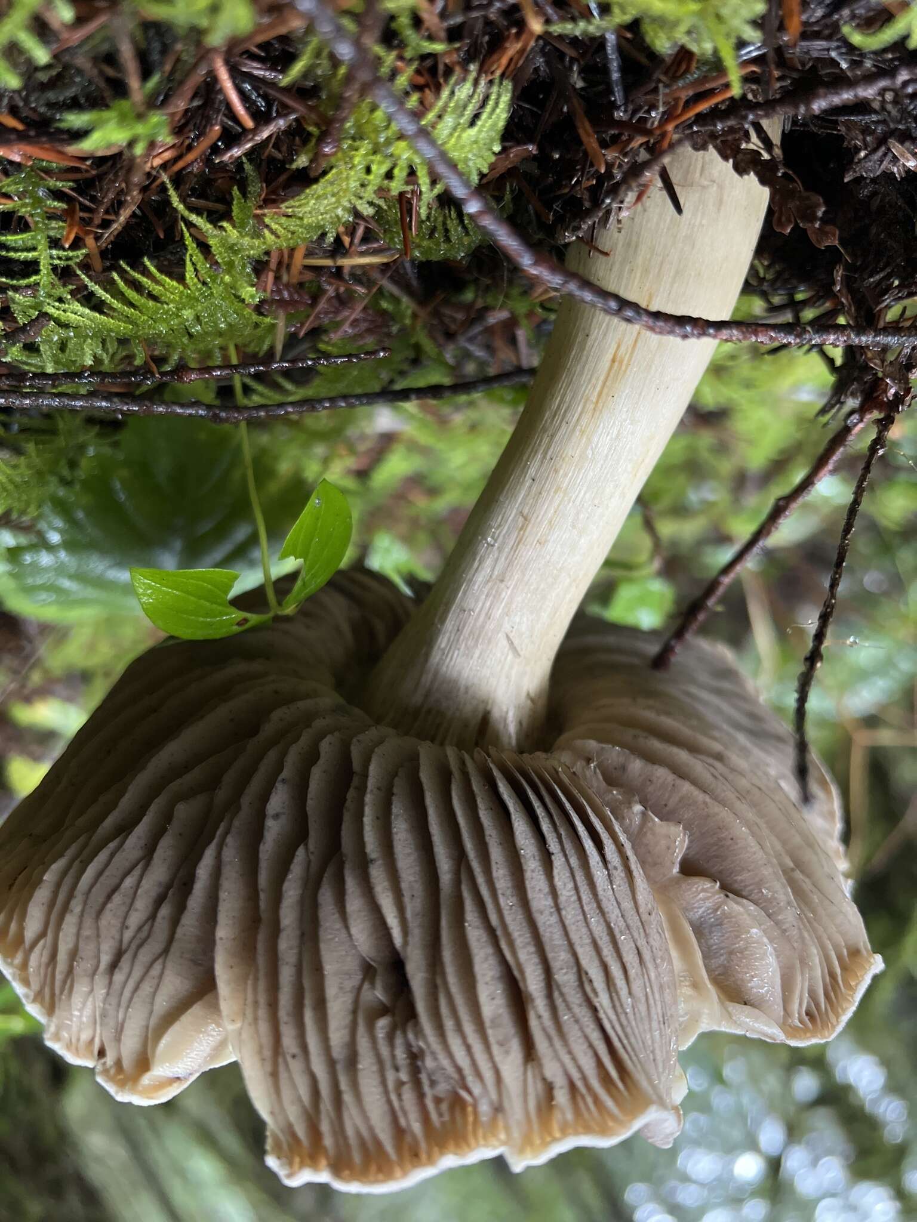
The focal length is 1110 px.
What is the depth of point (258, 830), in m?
0.101
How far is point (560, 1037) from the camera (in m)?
0.093
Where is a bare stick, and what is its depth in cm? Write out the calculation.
Position in the image: (831, 598)
Opposite edges: (802, 799), (886, 414)
Span in pixels = √((886 - 802)² + (799 - 414)²) = 394 px
Physical span ≈ 4.2 cm
Distance = focal length × physical span / span in pixels = 1110 × 4.2 / 394 = 11.8 cm
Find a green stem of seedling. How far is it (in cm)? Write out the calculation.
Position in the image: (253, 493)
Opposite edges: (231, 343), (273, 613)
Span in pixels = √((273 - 231)² + (613 - 343)²) = 273 px
Physical span ≈ 3.0 cm
Distance = focal length × physical span / span in pixels = 1110 × 3.0 / 273 = 12.2 cm
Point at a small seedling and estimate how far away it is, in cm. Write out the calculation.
Position in the image: (214, 587)
Opposite edges: (150, 621), (348, 516)
Span in pixels = √((348 - 150)² + (621 - 516)²) = 224 px
Physical span ≈ 2.3 cm
Distance = focal length × physical span / span in pixels = 1110 × 2.3 / 224 = 11.4 cm
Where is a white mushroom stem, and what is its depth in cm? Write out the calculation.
Position in the image: (572, 467)
Opposite edges: (436, 741), (724, 164)
Span in pixels = √((724 - 436)² + (741 - 164)²) = 645 px
Physical span ≈ 6.7 cm
Distance = focal length × physical span / span in pixels = 1110 × 6.7 / 645 = 11.5 cm
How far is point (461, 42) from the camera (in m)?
0.089
